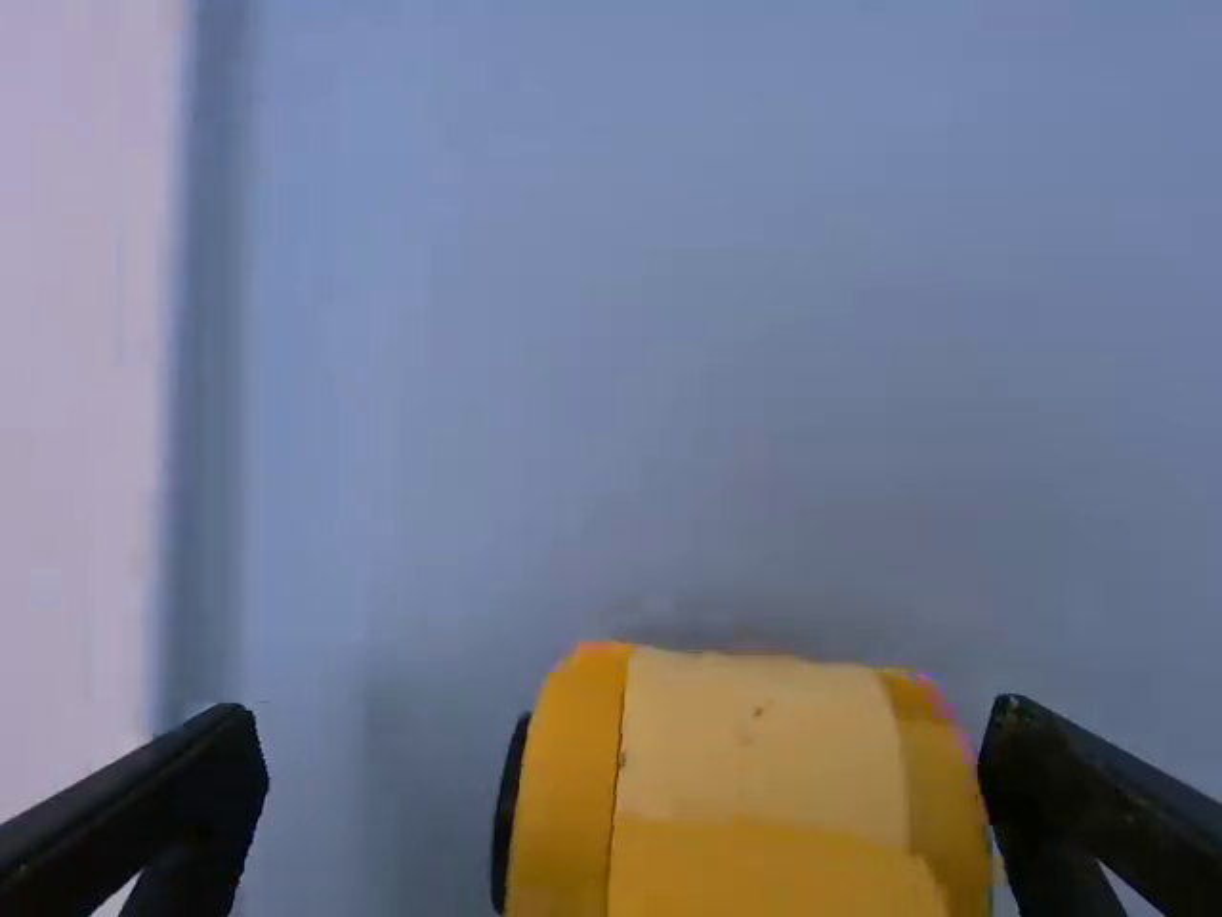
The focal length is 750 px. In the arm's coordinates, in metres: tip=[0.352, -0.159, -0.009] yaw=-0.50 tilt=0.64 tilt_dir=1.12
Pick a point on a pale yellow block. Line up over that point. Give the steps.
Pale yellow block: pixel (778, 740)
Spot straight below the gripper: (618, 742)
Offset right in the image ≈ 0.018 m
Offset up in the image ≈ 0.003 m
Image right, in the arm's axes = (cos(yaw), sin(yaw)) = (cos(-0.50), sin(-0.50)) = (0.878, -0.479)
Image up, in the arm's axes = (-sin(yaw), cos(yaw)) = (0.479, 0.878)
Move = offset right × image right + offset up × image up = 0.018 × (0.878, -0.479) + 0.003 × (0.479, 0.878) = (0.017, -0.006) m
Target = tip + move = (0.352, -0.159) + (0.017, -0.006) = (0.369, -0.165) m
Distance to move = √(0.017² + (-0.006)²) = 0.018 m
Lined up before the move (within 0.02 m)? 0.018 < 0.02, so yes
